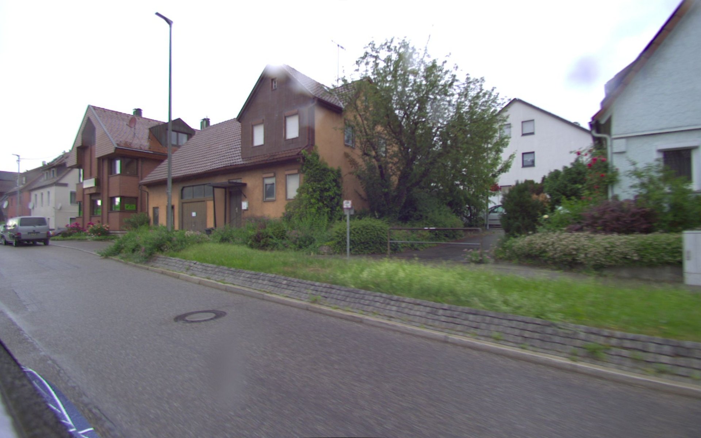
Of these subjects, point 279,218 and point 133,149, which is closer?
point 279,218

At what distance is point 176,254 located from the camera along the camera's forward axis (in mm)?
11535

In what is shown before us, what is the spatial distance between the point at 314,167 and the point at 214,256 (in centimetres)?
680

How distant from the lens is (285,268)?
310 inches

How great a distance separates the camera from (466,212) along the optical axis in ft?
68.4

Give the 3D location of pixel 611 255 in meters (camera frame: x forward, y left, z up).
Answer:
(7.56, -5.53, -0.76)

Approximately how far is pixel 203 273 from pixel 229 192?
11.0 meters

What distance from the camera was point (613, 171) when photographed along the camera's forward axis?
9.33 meters

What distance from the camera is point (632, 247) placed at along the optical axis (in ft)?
24.1

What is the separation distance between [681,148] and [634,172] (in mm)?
1034

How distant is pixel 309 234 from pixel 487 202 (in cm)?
1373

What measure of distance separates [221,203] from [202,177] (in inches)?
88.0

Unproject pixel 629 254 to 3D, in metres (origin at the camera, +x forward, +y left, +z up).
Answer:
(7.37, -5.74, -0.73)

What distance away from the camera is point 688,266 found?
22.5 ft

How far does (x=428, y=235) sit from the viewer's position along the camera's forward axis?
603 inches

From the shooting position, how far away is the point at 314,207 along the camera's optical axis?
50.7 feet

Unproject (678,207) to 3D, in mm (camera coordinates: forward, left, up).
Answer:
(8320, -7614, 229)

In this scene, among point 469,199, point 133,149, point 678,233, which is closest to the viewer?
point 678,233

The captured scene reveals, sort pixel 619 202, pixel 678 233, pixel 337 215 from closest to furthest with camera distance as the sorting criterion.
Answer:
pixel 678 233
pixel 619 202
pixel 337 215

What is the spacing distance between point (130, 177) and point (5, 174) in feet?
167

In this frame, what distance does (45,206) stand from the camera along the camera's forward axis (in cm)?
3924

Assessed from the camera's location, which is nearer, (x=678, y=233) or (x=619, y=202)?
(x=678, y=233)

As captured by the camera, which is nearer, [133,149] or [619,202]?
[619,202]
